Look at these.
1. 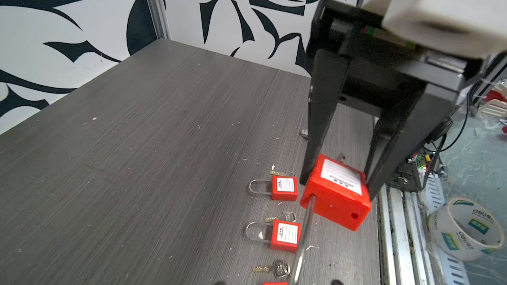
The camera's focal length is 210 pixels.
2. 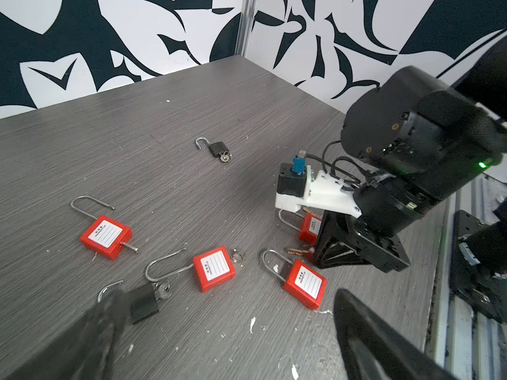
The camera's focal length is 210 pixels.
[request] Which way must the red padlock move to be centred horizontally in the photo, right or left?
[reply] Right.
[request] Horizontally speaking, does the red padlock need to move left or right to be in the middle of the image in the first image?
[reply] Left.
